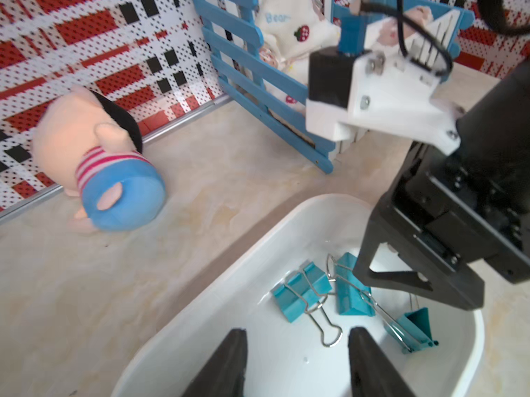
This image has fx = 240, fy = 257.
Give the depth of the white storage box near (296, 383) relative to the camera. Answer in a sentence.
In camera coordinates, the white storage box near (296, 383) has a depth of 20cm.
With depth held fixed, what translation aligns the gripper with the white storage box near (296, 383)? Answer in a sentence.
In the plane perpendicular to the gripper's axis, the tool must move to align with the white storage box near (296, 383) by 0cm right and 12cm down.
